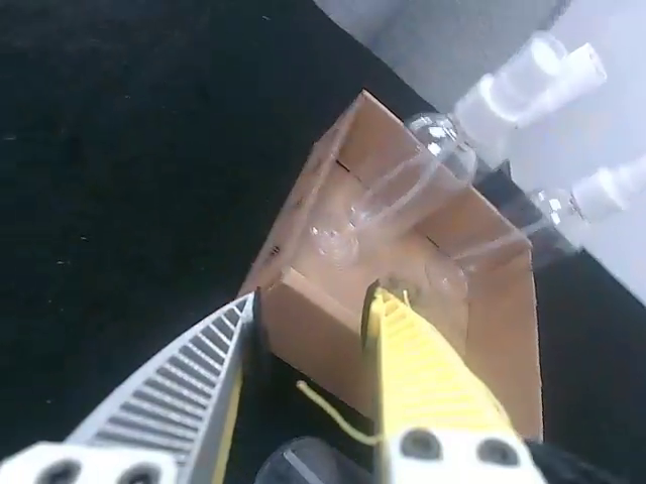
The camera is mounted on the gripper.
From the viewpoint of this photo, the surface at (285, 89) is 32 centimeters away.
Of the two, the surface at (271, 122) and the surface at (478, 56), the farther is the surface at (478, 56).
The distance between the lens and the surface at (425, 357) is 9 centimeters.
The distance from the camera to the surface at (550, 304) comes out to 39 centimeters.
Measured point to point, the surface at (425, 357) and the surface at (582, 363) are 35 centimeters apart.
